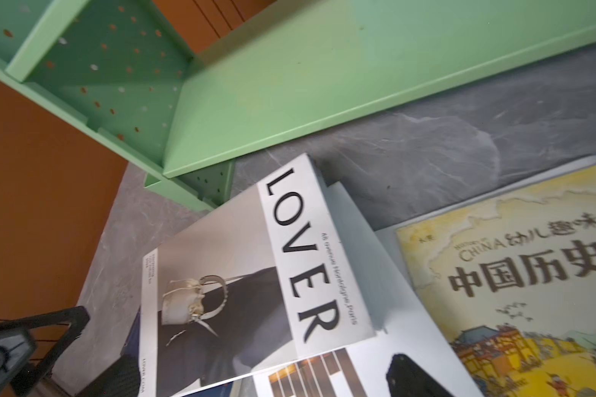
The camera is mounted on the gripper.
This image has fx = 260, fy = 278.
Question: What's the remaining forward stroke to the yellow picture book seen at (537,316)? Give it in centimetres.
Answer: approximately 8.2cm

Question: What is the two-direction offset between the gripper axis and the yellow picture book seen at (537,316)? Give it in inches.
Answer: 8.1in to the right and 2.2in down

